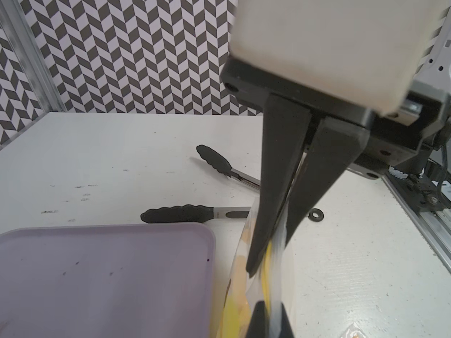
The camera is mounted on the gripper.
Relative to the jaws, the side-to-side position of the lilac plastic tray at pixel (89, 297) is 0.180 meters to the left.
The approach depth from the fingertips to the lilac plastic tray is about 0.109 meters.
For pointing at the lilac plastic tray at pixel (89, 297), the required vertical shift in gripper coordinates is down.
